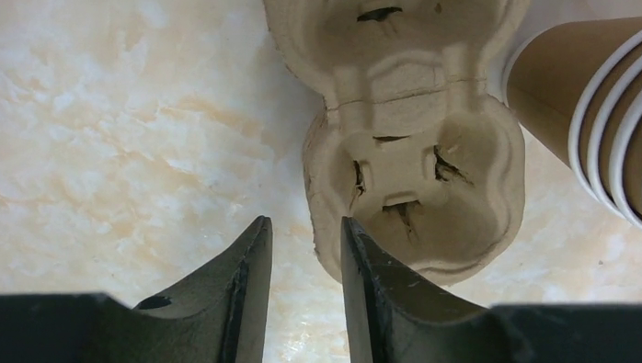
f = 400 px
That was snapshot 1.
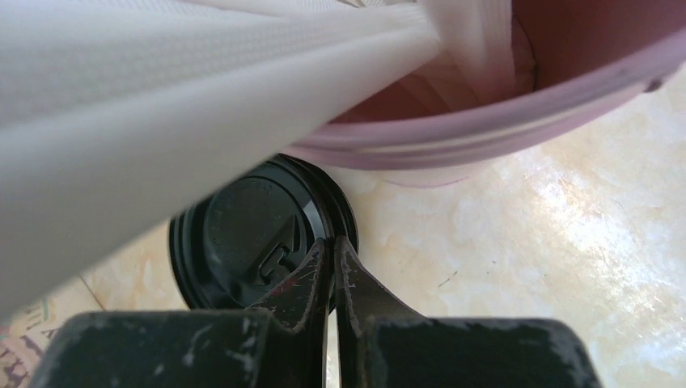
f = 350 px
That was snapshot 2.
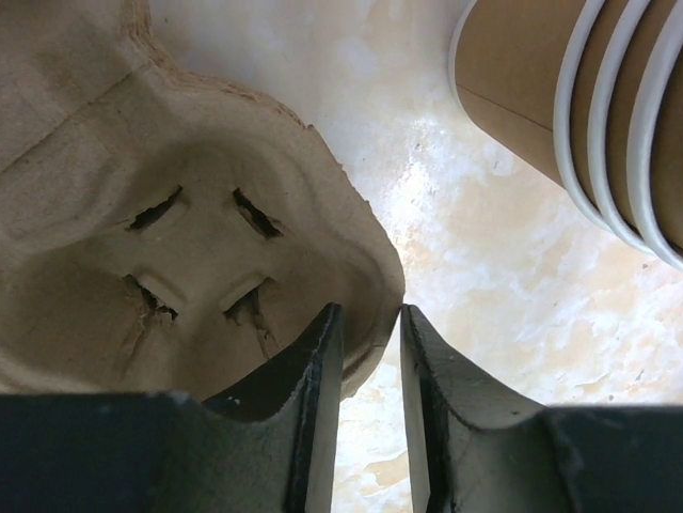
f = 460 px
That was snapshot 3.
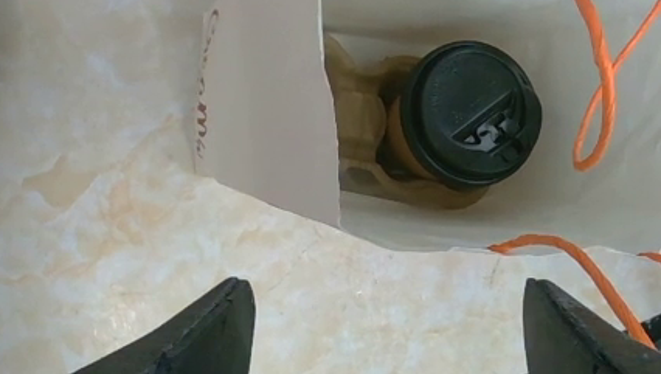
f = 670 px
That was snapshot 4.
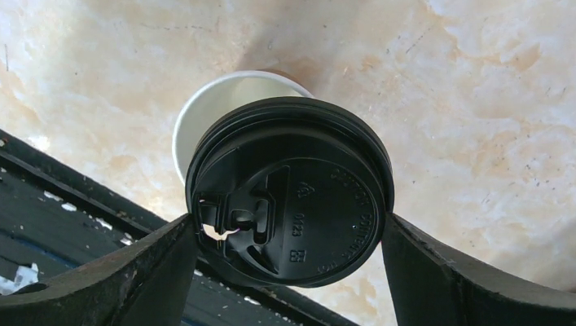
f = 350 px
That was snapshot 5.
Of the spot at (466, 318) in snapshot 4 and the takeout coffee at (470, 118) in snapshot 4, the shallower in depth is the takeout coffee at (470, 118) in snapshot 4.
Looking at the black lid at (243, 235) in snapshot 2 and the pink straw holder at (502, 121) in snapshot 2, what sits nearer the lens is the pink straw holder.
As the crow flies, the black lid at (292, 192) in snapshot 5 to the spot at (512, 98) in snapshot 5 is 218 millimeters.
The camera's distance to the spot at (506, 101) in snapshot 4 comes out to 396 millimeters.
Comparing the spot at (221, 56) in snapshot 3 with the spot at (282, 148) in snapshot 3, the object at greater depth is the spot at (221, 56) in snapshot 3.
